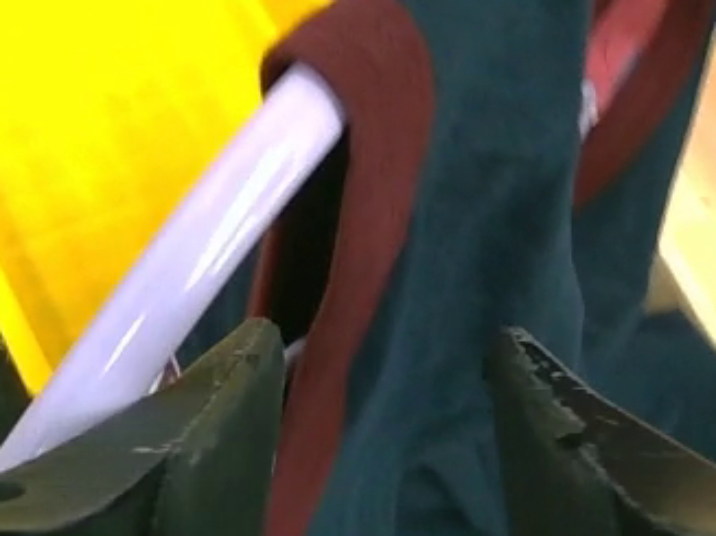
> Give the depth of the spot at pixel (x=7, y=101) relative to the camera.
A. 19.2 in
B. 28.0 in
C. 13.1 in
A
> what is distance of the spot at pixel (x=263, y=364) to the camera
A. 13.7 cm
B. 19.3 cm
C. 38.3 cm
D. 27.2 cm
A
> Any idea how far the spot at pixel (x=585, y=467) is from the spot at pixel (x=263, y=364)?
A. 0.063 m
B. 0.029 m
A
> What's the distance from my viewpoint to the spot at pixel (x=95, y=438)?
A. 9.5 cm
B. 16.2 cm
A
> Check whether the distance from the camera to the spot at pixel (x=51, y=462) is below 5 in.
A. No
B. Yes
B
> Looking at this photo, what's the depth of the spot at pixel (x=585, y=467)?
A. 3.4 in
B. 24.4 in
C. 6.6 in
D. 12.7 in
A
